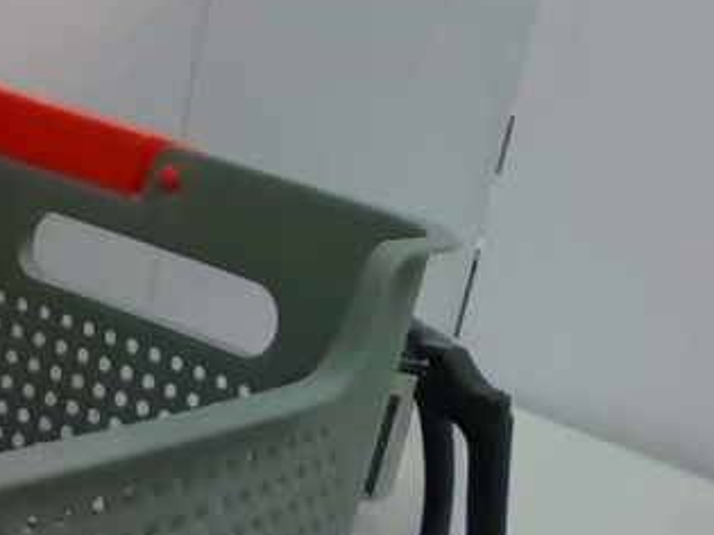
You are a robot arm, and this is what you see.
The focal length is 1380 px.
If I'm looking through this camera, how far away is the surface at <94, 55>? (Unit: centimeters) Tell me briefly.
63.8 centimetres, roughly.
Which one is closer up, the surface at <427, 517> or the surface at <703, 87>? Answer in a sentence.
The surface at <427, 517> is closer.
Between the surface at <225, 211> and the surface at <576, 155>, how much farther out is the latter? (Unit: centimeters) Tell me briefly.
54.1 centimetres, approximately.
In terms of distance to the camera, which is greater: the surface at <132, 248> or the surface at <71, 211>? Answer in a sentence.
The surface at <132, 248> lies farther out.
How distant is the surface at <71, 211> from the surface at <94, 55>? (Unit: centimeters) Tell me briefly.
About 15.7 centimetres, straight-line.
